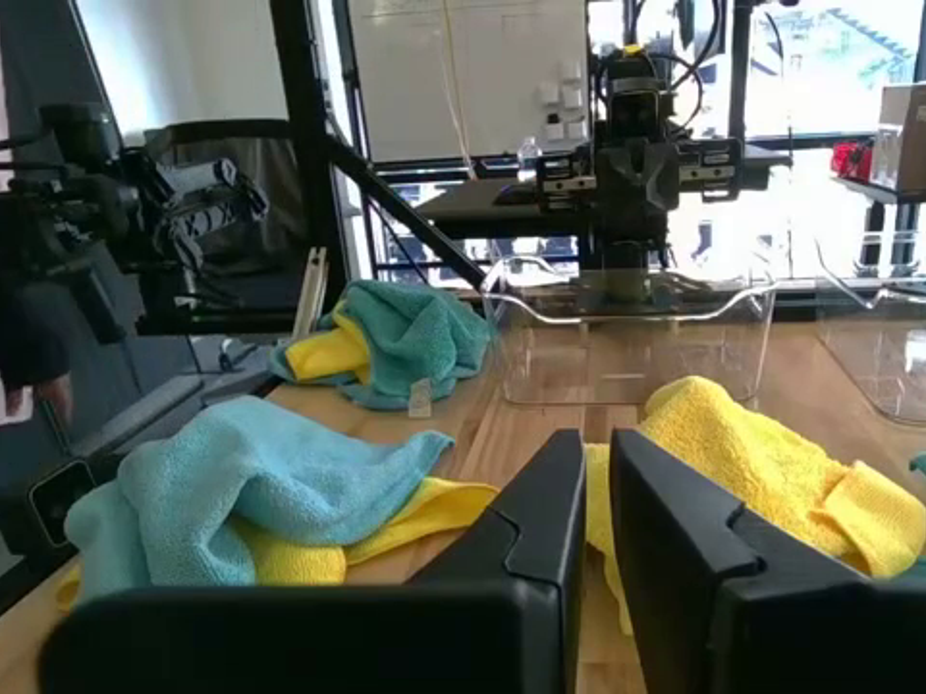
Which half of a mirrored copy of this photo contains the part of the yellow towel at (830, 502), right or left?
(a) left
(b) right
a
If the photo were rotated a quarter turn counterclockwise, would the yellow towel at (830, 502) end up nearer the bottom or top?
(a) bottom
(b) top
b
